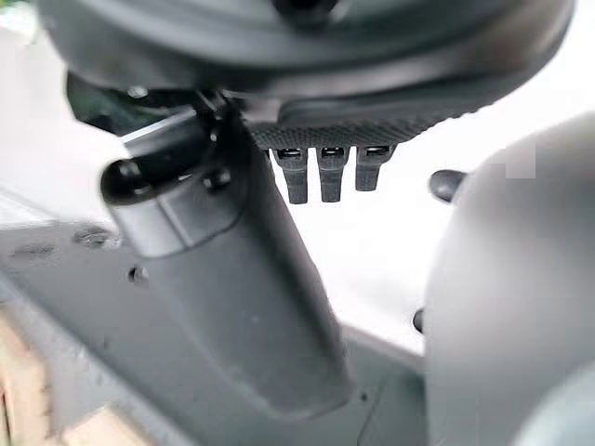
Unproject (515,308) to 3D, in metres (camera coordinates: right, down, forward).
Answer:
(0.107, 0.038, 0.138)

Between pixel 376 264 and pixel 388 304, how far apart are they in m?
0.092

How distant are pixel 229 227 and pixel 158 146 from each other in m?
0.022

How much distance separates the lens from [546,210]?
13.6 centimetres

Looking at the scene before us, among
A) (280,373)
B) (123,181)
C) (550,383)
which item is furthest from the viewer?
(550,383)

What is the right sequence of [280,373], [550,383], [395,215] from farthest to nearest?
[395,215] → [550,383] → [280,373]

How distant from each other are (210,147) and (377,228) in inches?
23.40

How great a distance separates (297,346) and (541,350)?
0.416 feet

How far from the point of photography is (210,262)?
6.4 cm

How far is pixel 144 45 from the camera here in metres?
0.045

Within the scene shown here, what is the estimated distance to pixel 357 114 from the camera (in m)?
0.067

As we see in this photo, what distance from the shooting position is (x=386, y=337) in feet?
2.092

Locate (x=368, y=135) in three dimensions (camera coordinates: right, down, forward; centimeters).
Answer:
(2.3, -3.0, 8.8)

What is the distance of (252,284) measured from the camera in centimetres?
7.1

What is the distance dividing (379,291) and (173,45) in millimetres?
643

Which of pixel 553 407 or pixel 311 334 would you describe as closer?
pixel 311 334

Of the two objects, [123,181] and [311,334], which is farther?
[311,334]

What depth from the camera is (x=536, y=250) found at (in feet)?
0.438

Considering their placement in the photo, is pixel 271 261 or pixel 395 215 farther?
pixel 395 215

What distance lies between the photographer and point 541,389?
0.443 feet

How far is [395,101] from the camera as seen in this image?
0.063 meters

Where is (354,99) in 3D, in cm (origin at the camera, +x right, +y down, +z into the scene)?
(1.3, -2.8, 6.1)

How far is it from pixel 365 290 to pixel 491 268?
517mm
